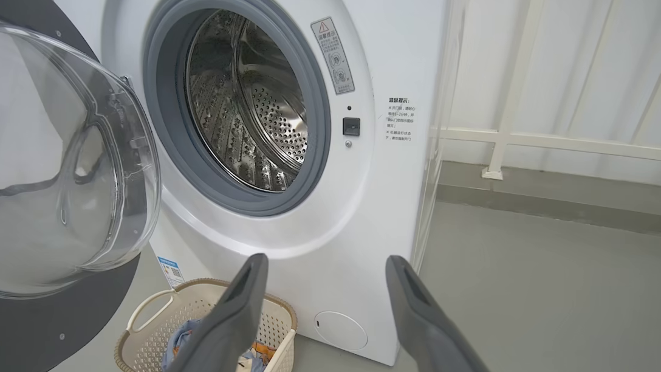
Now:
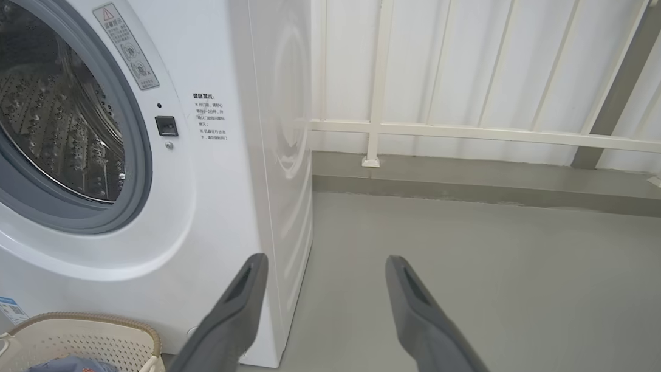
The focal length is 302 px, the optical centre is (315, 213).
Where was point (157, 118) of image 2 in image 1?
[344, 119]
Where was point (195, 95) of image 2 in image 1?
[391, 99]
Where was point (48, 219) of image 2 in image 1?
[222, 199]
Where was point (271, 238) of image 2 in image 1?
[416, 241]
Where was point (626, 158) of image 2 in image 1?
out of view
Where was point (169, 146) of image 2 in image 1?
[348, 145]
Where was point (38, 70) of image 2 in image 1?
[219, 74]
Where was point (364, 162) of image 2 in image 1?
[484, 173]
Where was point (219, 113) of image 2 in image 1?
[409, 116]
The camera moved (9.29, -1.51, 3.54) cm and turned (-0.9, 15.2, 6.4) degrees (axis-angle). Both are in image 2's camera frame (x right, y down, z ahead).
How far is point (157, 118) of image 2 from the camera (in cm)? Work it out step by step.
Same point in image 1: (344, 119)
Lens distortion: small
Corrected for the turn = (344, 119) rotated by (0.9, -15.2, -6.4) degrees = (252, 114)
Shift in x = 252 - 157 = 95 px
Pixels from centre = 252 - 315 = -63 px
Depth = (focal length * move right - pixels from centre * move ahead) / shift = (302 * 9.29 - (-63) * 3.54) / 95 = (2805.58 - (-223.02)) / 95 = 3028.6 / 95 = 31.9 cm
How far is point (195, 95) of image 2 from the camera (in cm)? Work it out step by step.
Same point in image 1: (391, 99)
Lens distortion: small
Corrected for the turn = (391, 99) rotated by (0.9, -15.2, -6.4) degrees = (297, 93)
Shift in x = 297 - 195 = 102 px
Pixels from centre = 297 - 315 = -18 px
Depth = (focal length * move right - pixels from centre * move ahead) / shift = (302 * 9.29 - (-18) * 3.54) / 102 = (2805.58 - (-63.72)) / 102 = 2869.3 / 102 = 28.1 cm
